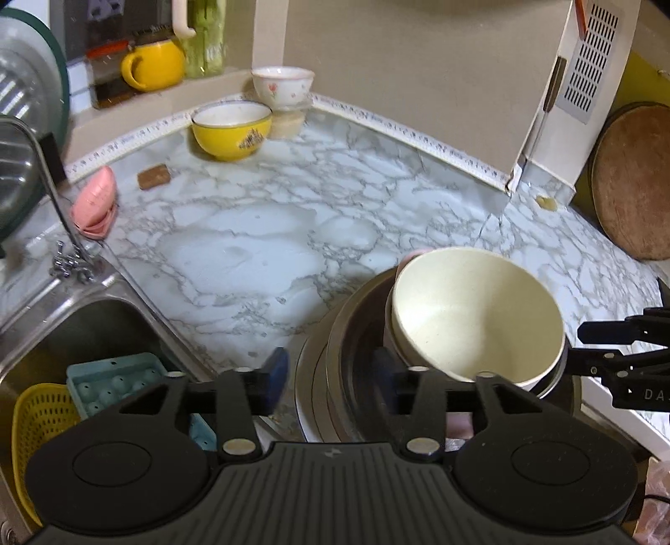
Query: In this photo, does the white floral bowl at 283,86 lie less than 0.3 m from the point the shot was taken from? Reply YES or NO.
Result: NO
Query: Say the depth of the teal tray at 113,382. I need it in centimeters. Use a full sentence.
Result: The teal tray at 113,382 lies at roughly 29.9 cm from the camera.
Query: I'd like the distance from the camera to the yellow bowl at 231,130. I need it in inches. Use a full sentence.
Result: The camera is separated from the yellow bowl at 231,130 by 15.5 in.
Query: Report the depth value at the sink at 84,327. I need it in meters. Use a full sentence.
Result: From the lens, the sink at 84,327 is about 0.292 m away.
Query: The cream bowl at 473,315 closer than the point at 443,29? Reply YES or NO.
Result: YES
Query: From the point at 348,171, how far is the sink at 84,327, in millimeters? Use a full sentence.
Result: The Euclidean distance from the point at 348,171 to the sink at 84,327 measures 443 mm.
